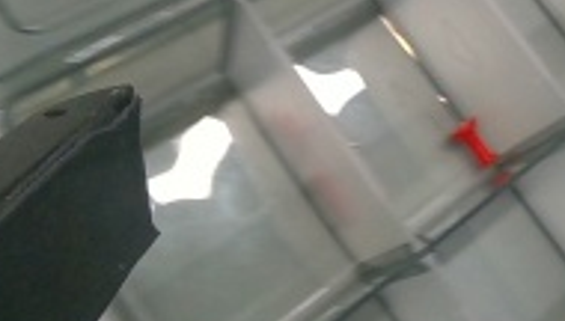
Query: Let me know the depth of the red pushpin near column 477, row 144.
Result: About 16.8 cm.
Query: How much distance separates the camera from pixel column 367, row 19?
Result: About 17.8 cm.
Query: Determine the distance from the red pushpin near column 477, row 144 to pixel column 533, row 206.
Result: The distance is about 2.3 cm.
Query: Say how far pixel column 539, row 292 is from pixel column 367, row 19.
Result: Close to 8.8 cm.
Query: Give me the range from the camera to pixel column 295, row 260.
Result: It's 15.9 cm away.
Query: Tell me how far into the scene pixel column 197, row 93 sits, measured from the camera.
Result: 16.6 cm.
